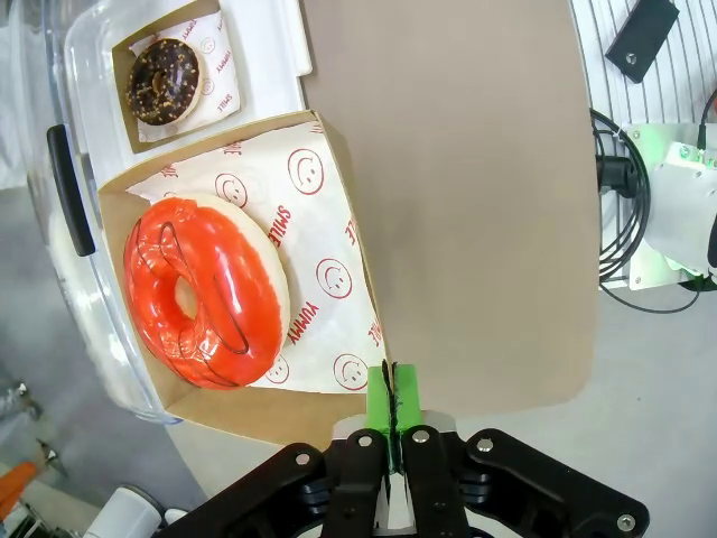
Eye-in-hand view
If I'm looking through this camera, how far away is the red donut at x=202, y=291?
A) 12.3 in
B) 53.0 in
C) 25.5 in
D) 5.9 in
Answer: D
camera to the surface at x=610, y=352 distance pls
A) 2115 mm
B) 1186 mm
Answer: B
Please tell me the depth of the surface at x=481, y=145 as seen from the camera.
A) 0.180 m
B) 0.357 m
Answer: B
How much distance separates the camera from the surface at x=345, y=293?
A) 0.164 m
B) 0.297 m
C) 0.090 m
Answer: A
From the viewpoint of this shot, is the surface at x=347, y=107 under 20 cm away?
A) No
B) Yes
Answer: A
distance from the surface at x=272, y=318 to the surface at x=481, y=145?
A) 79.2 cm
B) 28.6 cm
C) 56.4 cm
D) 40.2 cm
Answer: B
